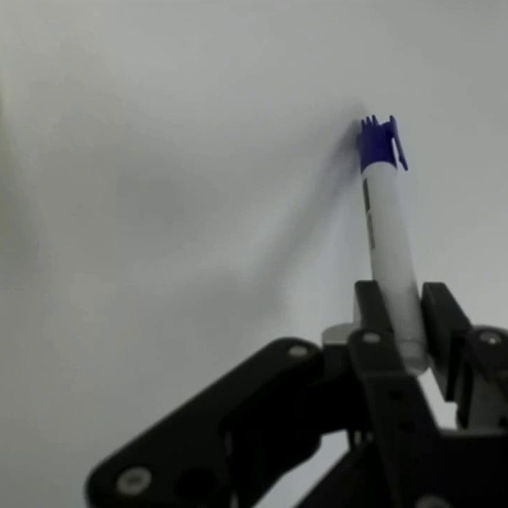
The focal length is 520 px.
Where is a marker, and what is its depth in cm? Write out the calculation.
Location: (388, 235)
Opposite edges: (369, 248), (409, 243)
Span in the image = √((409 - 369)² + (248 - 243)²) = 40 px
True span ≈ 1.4 cm
Distance from the camera = focal length · true span / span in the image = 520 · 1.4 / 40 = 18.2 cm
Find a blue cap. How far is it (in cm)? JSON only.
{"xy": [379, 135], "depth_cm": 22.9}
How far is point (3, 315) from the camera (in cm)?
17.6
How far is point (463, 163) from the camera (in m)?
0.27
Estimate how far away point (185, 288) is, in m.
0.20
